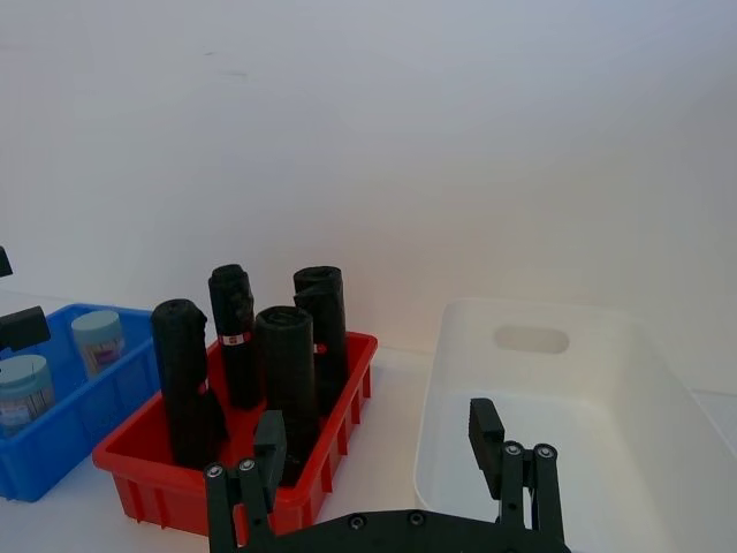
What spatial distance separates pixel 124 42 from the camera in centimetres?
56.3

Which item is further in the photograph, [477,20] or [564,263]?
[564,263]

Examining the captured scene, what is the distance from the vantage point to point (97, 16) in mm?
560

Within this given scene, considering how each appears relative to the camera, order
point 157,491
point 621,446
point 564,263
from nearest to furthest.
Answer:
point 157,491 → point 621,446 → point 564,263

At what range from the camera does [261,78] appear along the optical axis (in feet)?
1.751

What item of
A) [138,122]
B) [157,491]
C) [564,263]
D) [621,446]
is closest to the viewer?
[157,491]

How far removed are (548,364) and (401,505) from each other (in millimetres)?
226

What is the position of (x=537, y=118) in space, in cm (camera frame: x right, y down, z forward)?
(17.8, -16.6, 47.0)

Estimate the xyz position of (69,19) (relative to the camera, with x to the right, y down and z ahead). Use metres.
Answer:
(-0.377, -0.328, 0.571)

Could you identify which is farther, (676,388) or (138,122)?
(138,122)

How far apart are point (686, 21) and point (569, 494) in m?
0.435

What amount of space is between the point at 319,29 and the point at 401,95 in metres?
0.115

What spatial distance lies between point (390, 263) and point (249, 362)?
212 mm

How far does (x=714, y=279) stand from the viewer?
18.92 inches

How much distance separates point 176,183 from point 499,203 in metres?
0.426

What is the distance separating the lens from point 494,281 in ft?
1.808

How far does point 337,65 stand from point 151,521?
481mm

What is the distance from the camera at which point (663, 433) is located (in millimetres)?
365

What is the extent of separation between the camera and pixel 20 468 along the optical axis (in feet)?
1.221

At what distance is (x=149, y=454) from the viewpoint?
15.53 inches

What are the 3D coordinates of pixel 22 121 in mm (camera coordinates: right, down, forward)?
(-498, -225, 650)

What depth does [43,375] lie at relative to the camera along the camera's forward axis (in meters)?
0.439

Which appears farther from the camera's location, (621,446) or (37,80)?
(37,80)
